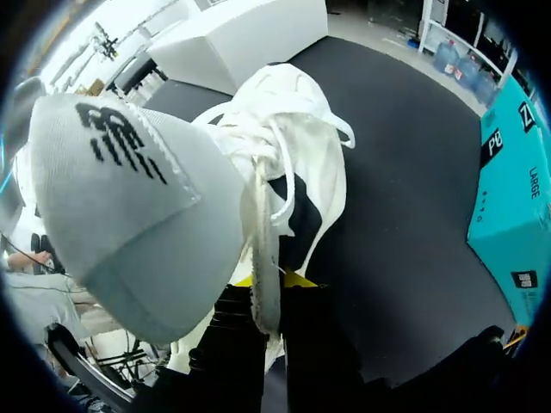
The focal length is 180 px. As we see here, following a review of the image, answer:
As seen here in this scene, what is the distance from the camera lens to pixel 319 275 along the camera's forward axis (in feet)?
0.59

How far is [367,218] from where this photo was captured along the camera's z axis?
18.2 cm

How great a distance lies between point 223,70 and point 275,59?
110 millimetres

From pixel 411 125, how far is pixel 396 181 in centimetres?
10.5

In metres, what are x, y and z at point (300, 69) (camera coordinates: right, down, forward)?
(0.043, -0.250, 0.272)

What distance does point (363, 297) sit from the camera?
0.16 meters

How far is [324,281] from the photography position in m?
0.18

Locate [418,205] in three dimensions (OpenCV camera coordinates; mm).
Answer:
(169, 3, 169)

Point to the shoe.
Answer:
(298, 146)

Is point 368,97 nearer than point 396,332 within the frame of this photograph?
No

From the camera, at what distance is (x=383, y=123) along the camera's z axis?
206 millimetres

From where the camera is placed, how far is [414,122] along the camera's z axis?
0.637 ft

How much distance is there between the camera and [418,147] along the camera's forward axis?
18.4 cm

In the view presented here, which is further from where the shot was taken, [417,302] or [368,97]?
[368,97]

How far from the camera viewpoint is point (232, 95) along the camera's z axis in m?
0.29

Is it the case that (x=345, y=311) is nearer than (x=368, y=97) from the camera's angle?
Yes

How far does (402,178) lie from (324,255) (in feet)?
0.44

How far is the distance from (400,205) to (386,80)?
0.23 meters
